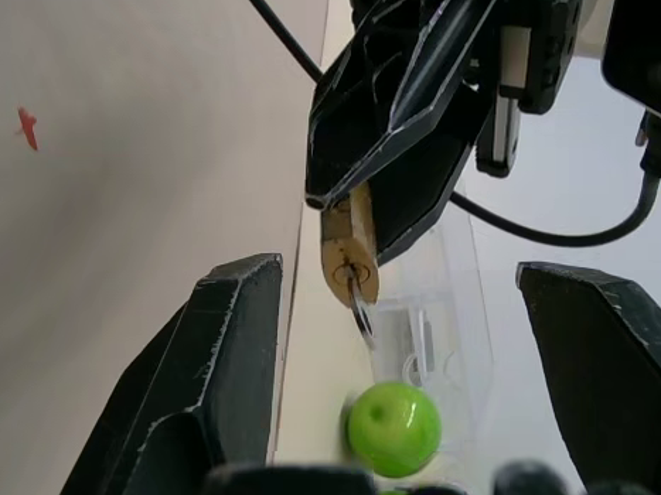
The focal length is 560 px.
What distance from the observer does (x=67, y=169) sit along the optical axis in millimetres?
209

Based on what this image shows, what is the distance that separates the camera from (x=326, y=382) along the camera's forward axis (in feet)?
1.349

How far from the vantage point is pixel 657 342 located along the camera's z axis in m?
0.066

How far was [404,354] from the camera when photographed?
47.1 centimetres

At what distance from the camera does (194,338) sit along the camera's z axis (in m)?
0.071

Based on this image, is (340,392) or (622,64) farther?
(340,392)

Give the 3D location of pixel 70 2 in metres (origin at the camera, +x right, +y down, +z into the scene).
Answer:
(-0.100, -0.095, 0.221)

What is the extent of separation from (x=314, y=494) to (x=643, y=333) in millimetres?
45

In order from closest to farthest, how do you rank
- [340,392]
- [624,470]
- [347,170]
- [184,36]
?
[624,470] → [347,170] → [184,36] → [340,392]

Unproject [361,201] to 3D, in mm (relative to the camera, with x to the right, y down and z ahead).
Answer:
(7, -10, 119)

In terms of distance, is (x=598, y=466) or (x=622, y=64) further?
(x=622, y=64)

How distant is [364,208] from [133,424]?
0.069 m

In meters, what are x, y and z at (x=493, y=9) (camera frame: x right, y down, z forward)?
(0.039, -0.057, 0.131)

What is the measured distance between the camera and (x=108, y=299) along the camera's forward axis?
22.0 cm

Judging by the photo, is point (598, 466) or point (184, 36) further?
point (184, 36)

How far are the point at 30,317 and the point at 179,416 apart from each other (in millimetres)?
149

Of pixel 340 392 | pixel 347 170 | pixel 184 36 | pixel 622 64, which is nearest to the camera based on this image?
pixel 347 170

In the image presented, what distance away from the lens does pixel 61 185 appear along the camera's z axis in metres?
0.205

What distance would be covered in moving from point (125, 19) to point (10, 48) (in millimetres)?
71

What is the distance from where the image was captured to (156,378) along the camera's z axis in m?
0.066

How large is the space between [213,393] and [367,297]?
53 mm

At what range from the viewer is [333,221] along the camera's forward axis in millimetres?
108
